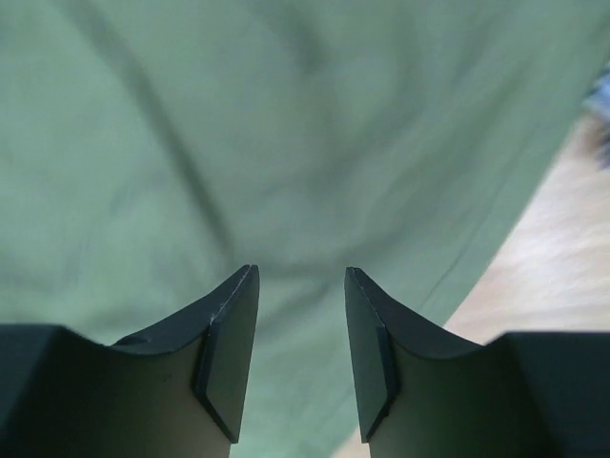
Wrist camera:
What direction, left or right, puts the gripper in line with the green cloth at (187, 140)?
left
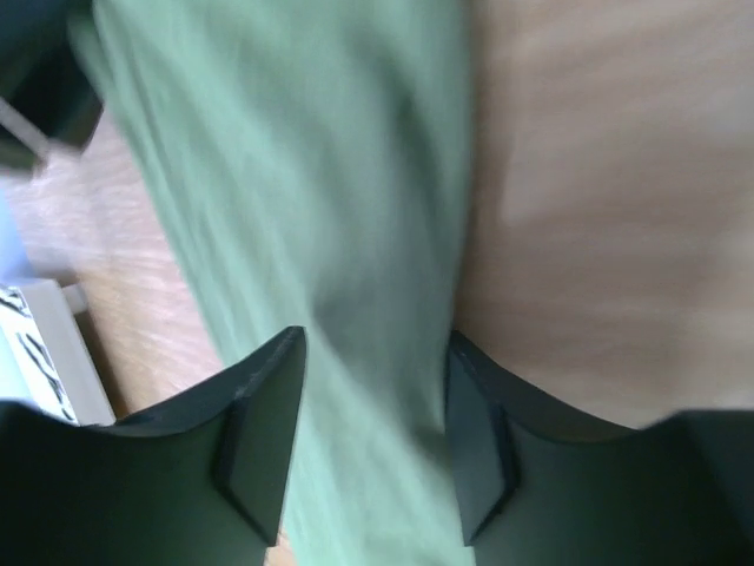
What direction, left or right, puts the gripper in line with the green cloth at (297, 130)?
left
